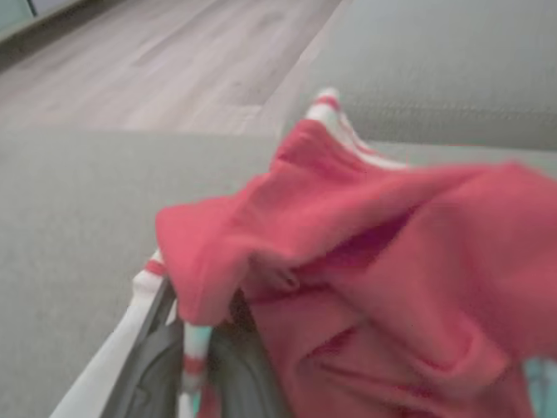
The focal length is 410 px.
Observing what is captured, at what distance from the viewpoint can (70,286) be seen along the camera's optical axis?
240mm

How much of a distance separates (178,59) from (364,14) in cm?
118.8

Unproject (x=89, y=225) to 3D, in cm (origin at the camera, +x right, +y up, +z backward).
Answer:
(-14.1, -1.2, -28.8)

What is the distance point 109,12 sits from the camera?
2516 mm

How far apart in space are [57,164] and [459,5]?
0.553 meters

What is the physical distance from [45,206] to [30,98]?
1601mm

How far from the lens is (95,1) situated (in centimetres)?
286.0

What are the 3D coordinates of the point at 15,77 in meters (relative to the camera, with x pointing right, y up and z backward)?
(-1.268, 0.651, -1.825)

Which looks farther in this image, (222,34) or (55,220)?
(222,34)

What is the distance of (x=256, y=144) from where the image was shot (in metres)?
0.371

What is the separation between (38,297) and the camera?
236mm

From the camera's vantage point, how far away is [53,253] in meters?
0.268

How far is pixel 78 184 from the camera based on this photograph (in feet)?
1.117

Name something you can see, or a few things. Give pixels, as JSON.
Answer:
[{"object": "red cloth", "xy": [408, 238]}]

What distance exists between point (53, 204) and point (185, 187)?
11.7 cm

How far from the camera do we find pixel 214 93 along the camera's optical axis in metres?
1.382

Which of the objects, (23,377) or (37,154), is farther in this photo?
(37,154)

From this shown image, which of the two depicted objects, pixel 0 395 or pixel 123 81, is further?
pixel 123 81
